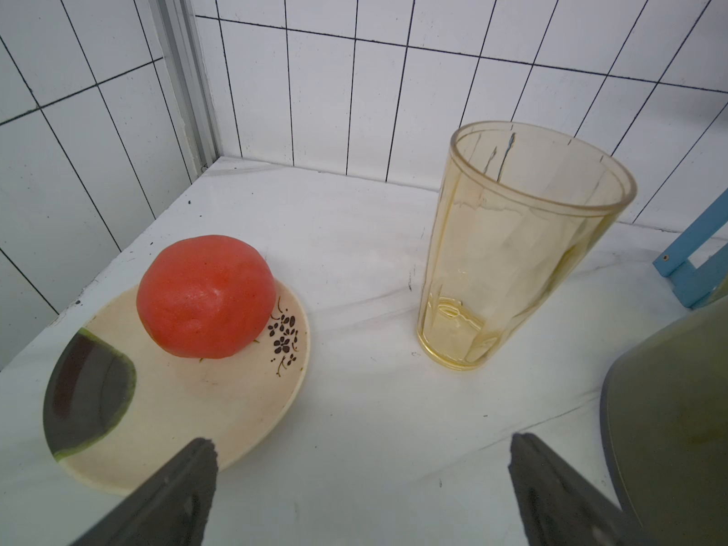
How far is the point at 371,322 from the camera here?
9.49 inches

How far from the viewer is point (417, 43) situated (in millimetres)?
326

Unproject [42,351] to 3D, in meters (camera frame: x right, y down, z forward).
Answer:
(-0.217, 0.050, 0.194)

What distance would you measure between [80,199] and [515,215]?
35.7cm

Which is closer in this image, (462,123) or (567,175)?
(567,175)

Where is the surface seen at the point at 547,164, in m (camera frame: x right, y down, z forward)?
(0.099, -0.055, 0.172)

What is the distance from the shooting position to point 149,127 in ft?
1.09

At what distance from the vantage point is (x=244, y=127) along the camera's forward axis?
0.40 m

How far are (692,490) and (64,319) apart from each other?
394 mm

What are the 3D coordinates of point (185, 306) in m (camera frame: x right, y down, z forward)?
(-0.097, 0.017, 0.160)

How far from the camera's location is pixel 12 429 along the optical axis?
0.16 meters

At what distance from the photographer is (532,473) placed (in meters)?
0.08

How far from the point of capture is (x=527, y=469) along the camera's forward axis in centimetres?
8.6

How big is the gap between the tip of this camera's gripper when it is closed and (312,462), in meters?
0.09

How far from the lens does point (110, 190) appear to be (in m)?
0.30

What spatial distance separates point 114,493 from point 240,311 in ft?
0.33

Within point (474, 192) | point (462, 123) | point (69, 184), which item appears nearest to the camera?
point (474, 192)

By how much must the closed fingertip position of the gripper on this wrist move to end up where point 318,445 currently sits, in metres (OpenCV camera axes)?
(-0.022, 0.044, 0.082)

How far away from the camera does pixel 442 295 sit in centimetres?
18.6

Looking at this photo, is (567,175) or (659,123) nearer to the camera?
(567,175)

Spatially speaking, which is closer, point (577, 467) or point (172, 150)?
point (577, 467)

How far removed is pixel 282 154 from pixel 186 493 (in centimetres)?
40.5

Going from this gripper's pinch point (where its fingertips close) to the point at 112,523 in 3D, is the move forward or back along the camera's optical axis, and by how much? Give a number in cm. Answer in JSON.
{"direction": "back", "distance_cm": 3.6}

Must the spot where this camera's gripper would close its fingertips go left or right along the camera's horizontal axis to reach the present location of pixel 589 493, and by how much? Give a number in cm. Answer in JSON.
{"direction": "right", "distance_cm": 5.4}

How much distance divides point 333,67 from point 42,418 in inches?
14.98

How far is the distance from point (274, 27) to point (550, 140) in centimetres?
31.9

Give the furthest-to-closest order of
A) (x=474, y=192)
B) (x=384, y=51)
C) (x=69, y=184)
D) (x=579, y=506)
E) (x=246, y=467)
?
(x=384, y=51), (x=69, y=184), (x=246, y=467), (x=474, y=192), (x=579, y=506)
